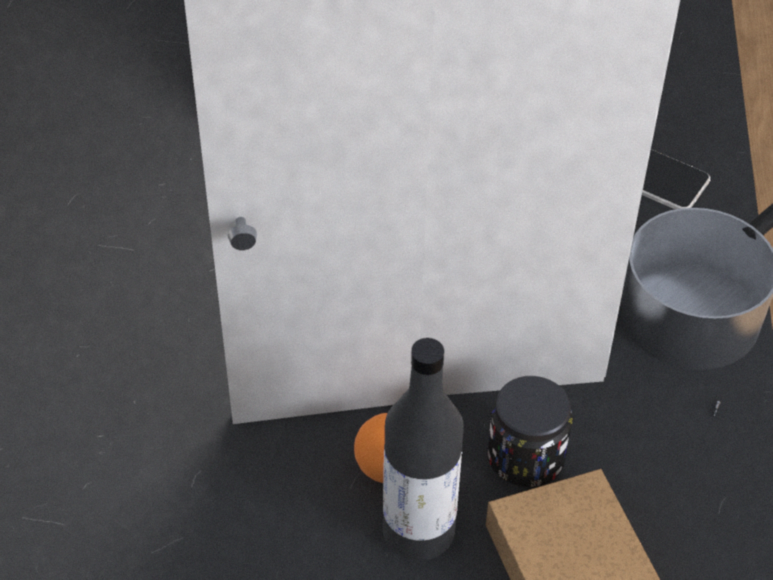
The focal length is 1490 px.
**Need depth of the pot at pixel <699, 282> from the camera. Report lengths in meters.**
1.79

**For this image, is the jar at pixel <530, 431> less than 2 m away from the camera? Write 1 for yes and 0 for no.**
1

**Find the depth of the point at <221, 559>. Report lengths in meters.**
1.54

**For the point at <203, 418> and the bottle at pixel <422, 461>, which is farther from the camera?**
point at <203, 418>

